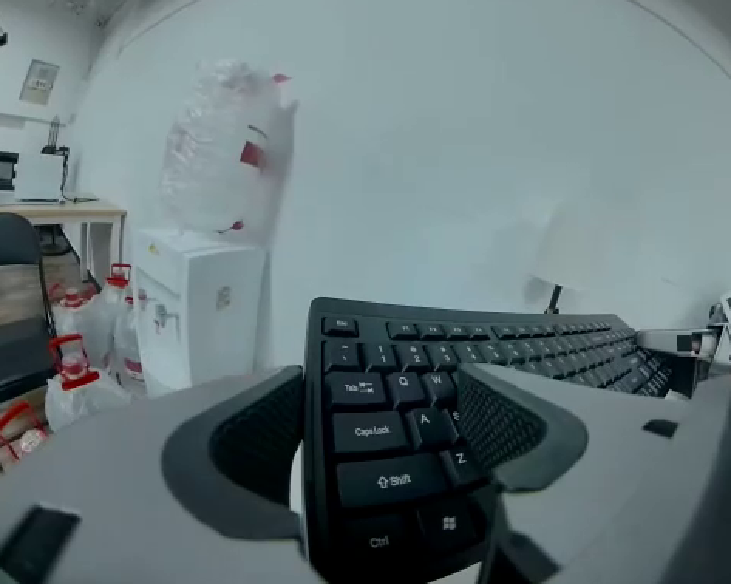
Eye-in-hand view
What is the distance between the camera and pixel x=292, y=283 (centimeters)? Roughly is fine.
about 74 cm

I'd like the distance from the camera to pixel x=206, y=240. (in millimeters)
about 559 mm

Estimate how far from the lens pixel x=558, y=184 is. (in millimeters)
about 449 mm

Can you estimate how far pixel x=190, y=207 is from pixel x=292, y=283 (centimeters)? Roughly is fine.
about 37 cm

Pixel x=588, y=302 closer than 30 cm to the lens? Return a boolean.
false

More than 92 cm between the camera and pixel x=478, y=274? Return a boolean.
false

